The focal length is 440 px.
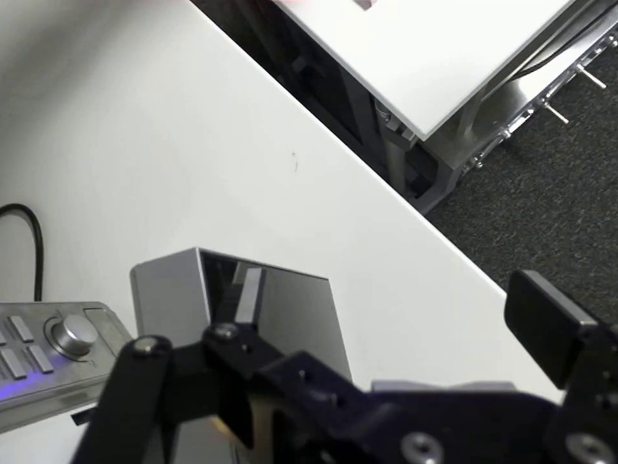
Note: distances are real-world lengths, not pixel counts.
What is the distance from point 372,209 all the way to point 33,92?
16.14 inches

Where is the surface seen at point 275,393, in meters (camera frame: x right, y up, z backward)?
(-0.007, -0.033, -0.089)

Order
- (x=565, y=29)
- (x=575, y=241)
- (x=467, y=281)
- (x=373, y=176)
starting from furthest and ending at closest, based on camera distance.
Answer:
(x=575, y=241)
(x=565, y=29)
(x=373, y=176)
(x=467, y=281)

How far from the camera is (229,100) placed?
0.441m

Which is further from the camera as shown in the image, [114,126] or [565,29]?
[565,29]

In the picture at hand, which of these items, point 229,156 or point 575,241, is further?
point 575,241

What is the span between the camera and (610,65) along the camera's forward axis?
4.198 feet

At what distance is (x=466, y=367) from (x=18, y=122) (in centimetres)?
53.3

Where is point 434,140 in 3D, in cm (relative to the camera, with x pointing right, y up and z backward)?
(28.8, 21.0, -101.7)

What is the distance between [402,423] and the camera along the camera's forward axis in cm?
7.7

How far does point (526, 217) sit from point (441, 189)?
0.278 metres

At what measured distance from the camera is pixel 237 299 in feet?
0.449

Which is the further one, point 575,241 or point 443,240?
point 575,241

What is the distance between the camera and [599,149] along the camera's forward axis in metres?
1.254

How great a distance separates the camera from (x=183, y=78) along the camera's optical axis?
0.456 meters

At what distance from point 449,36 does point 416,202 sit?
723mm

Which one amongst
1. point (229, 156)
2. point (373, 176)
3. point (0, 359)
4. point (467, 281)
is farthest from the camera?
point (229, 156)

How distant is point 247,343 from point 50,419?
271 millimetres

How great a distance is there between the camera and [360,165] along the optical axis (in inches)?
15.89

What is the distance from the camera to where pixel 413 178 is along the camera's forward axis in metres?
1.269

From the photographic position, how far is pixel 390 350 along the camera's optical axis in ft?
1.231

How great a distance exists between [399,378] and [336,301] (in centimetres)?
8.2

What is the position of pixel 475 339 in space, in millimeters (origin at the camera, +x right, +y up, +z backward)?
(135, -88, -363)
